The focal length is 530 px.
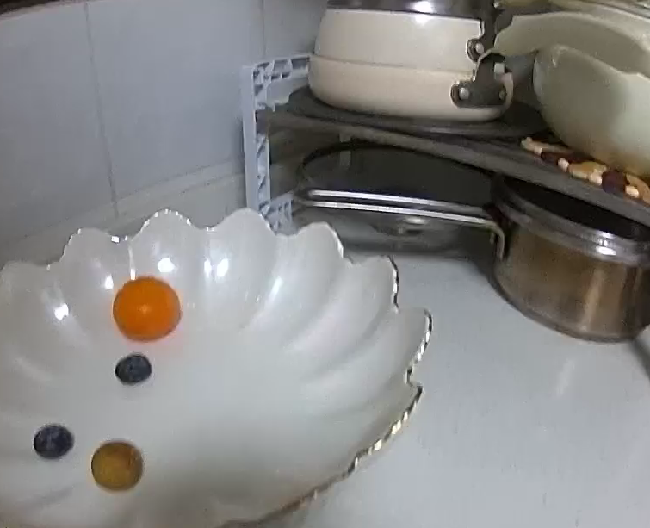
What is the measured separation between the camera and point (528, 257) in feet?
1.259

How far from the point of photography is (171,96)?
45.5 cm

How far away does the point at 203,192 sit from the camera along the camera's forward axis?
0.508 metres

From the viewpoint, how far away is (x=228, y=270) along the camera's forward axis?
376 millimetres

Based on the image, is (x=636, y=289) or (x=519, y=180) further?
(x=519, y=180)

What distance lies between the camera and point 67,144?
39.3cm

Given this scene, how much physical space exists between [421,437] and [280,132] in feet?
1.013

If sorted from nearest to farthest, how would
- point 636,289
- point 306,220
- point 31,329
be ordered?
point 31,329
point 636,289
point 306,220

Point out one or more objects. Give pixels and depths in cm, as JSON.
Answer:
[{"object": "white counter", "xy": [580, 511], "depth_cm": 24.0}]

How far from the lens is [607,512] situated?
0.238 m

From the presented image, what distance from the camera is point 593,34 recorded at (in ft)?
0.882

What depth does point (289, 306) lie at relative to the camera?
1.173 feet

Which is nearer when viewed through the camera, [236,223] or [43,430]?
[43,430]

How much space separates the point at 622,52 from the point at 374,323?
22.4 cm

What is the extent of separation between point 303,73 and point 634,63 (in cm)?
30.2

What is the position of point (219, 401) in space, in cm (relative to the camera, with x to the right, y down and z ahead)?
(-6.1, 7.9, 29.8)

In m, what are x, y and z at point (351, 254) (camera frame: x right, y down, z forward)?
(0.024, -0.009, 0.479)

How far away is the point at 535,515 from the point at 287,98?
0.389m
